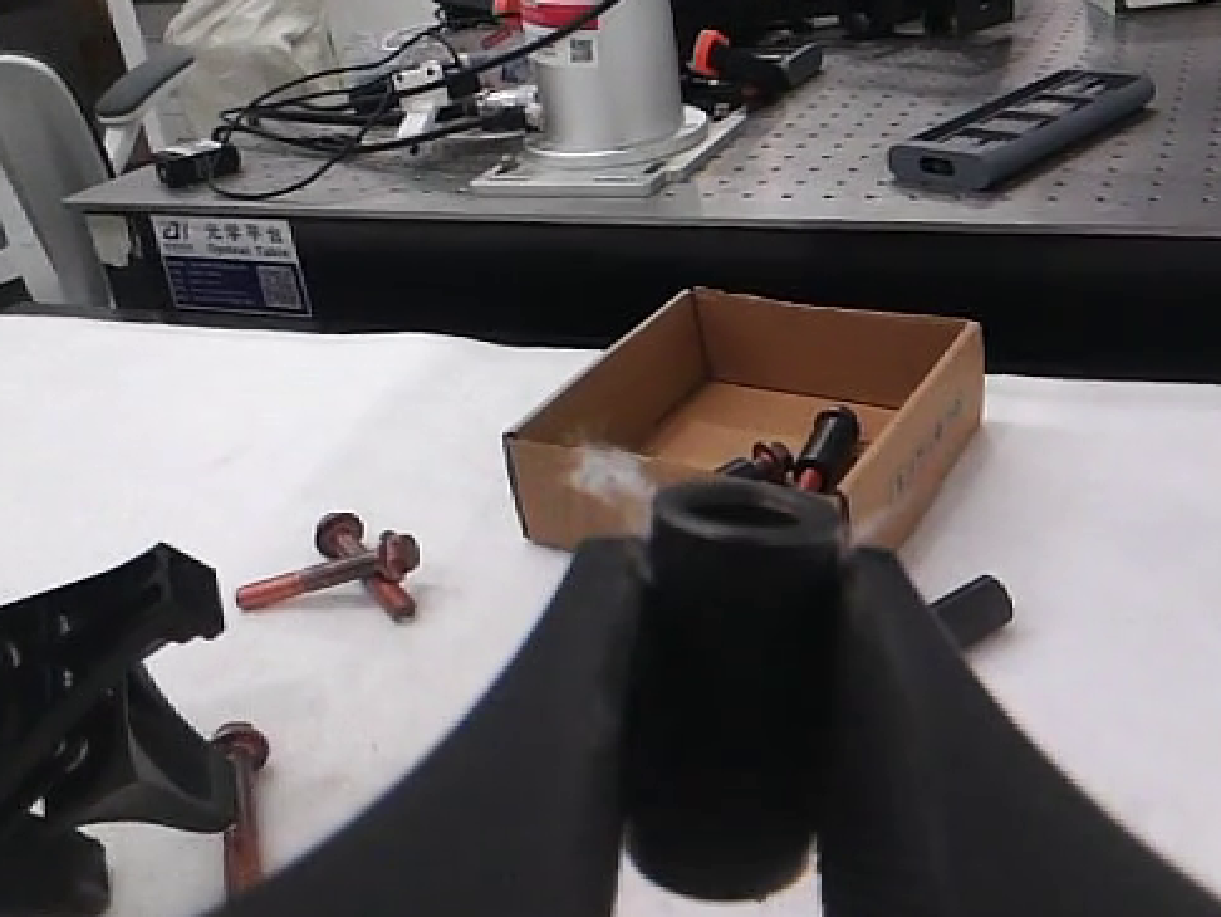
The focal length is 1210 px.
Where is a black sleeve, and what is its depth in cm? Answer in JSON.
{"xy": [727, 729], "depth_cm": 10.4}
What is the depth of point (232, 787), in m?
0.363
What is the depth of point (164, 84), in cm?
207.3
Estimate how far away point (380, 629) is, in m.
0.464
